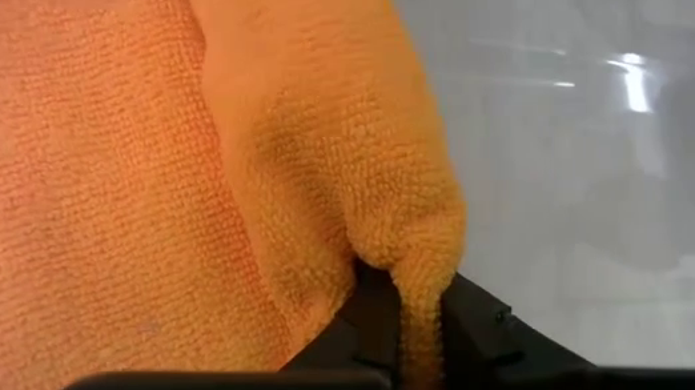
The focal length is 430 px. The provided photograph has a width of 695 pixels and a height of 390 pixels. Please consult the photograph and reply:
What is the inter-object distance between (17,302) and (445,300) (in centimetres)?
9.0

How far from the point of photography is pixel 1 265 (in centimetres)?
9.5

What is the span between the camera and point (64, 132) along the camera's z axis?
10.4 cm

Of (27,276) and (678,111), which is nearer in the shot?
(27,276)

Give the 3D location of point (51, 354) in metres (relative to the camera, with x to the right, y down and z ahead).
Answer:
(-0.064, 0.034, 0.093)

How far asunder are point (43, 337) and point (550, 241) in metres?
0.134

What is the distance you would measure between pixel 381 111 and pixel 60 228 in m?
0.075

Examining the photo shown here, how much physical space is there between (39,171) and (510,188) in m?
0.124

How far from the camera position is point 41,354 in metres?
0.093

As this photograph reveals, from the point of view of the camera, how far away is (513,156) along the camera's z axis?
0.435 feet

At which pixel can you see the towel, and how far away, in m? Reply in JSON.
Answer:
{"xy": [136, 167], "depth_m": 0.103}

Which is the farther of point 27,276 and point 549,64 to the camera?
point 549,64

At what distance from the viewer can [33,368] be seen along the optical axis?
92 millimetres

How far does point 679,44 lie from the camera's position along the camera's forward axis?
0.159 m

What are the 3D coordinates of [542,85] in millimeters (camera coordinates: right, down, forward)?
(64, -36, 140)

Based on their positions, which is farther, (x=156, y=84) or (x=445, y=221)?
(x=156, y=84)

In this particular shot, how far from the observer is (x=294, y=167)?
9.4cm

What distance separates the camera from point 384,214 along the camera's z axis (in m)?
0.088
